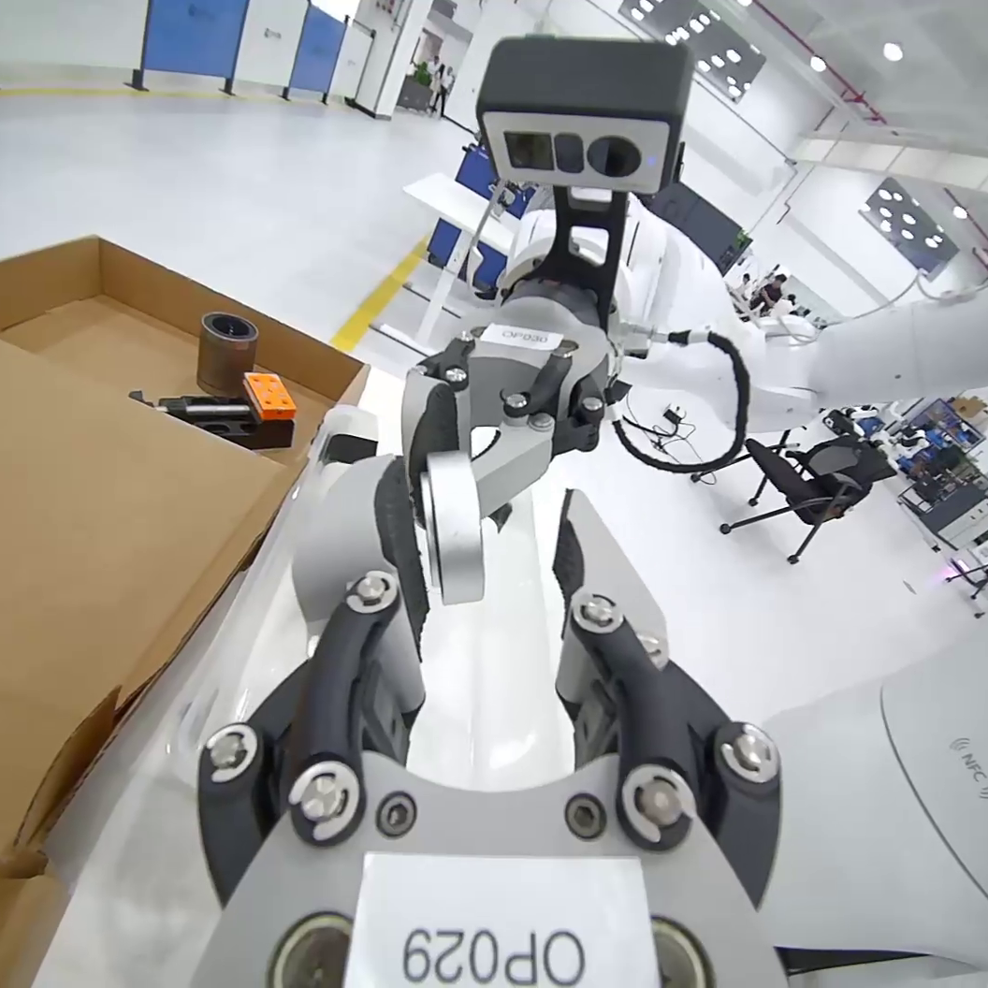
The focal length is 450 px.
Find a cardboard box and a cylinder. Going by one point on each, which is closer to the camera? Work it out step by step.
Cardboard box: pixel (79, 526), depth ~ 25.3 cm
Cylinder: pixel (229, 338), depth ~ 42.5 cm
Depths: 25.3 < 42.5
Answer: cardboard box
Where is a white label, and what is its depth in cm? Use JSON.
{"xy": [433, 921], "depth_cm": 4.8}
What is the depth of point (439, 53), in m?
5.407
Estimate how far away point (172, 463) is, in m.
0.309
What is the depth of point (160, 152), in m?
2.459
